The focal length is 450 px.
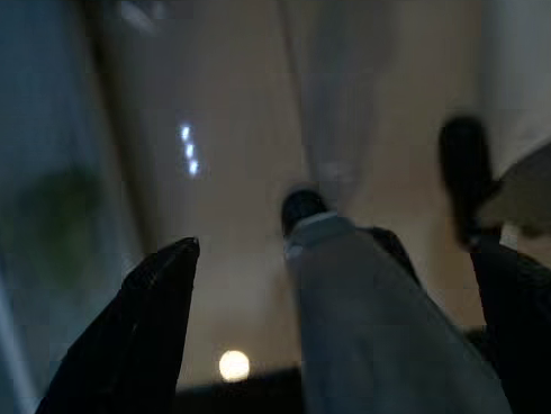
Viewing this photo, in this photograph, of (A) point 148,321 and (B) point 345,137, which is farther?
(B) point 345,137

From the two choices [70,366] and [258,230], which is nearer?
[70,366]

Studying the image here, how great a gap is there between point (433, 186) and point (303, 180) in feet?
0.602

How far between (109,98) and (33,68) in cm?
15.4

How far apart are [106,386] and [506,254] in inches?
3.25

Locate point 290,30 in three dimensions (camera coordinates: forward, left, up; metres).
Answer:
(0.579, -0.020, 0.230)

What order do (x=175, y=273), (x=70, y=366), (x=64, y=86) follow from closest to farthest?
1. (x=70, y=366)
2. (x=175, y=273)
3. (x=64, y=86)

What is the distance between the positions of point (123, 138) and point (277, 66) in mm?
225

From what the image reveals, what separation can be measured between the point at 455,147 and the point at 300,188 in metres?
0.219

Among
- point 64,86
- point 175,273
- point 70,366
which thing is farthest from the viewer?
point 64,86

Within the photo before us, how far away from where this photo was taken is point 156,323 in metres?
0.086

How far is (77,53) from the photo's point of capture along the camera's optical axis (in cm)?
52.6

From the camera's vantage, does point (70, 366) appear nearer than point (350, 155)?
Yes

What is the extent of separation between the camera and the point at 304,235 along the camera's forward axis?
322 millimetres

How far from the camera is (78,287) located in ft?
1.593

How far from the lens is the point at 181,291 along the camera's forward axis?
10.3 cm

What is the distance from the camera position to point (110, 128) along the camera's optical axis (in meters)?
0.591

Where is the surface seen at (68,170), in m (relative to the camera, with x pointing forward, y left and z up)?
(0.486, 0.219, 0.039)

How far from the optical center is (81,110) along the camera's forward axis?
523mm

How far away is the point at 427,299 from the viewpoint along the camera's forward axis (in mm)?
176

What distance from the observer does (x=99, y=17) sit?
0.575 meters

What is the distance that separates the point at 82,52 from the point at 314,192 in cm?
33.4

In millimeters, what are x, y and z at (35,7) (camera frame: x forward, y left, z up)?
(454, 239, 200)
